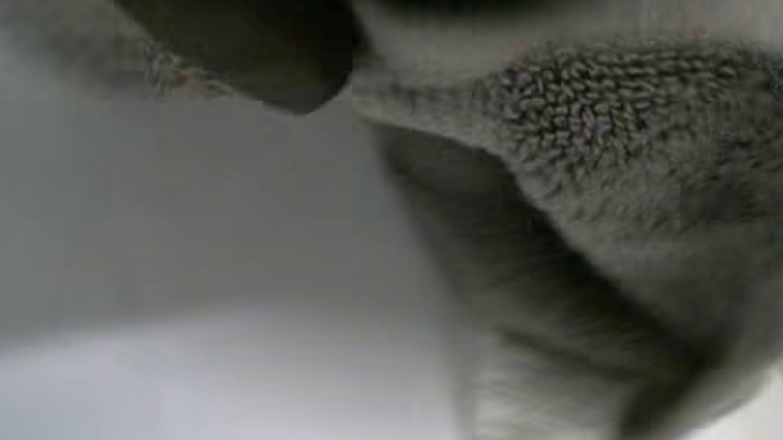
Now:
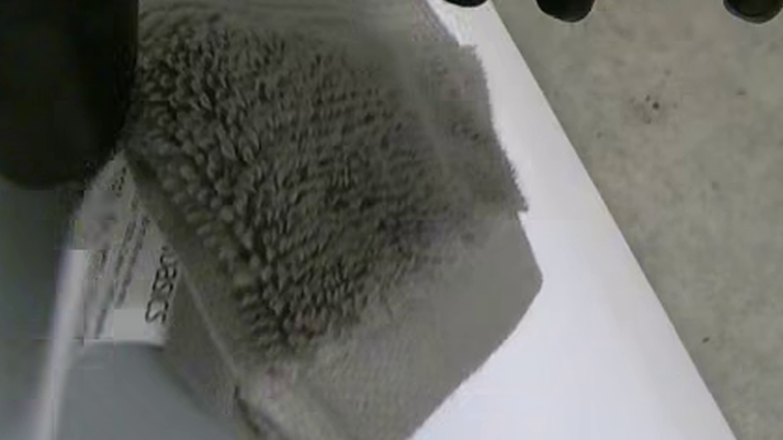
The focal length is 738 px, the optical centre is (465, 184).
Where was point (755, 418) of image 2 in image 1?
out of view
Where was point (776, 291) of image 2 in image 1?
out of view
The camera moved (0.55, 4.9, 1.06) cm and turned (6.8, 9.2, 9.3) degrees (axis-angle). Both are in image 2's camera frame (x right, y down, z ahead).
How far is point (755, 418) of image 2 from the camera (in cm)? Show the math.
Same point in image 1: out of view, so can't triangulate
Depth ≈ 58.1 cm
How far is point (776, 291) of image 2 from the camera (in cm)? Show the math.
Same point in image 1: out of view, so can't triangulate
Depth ≈ 57.5 cm
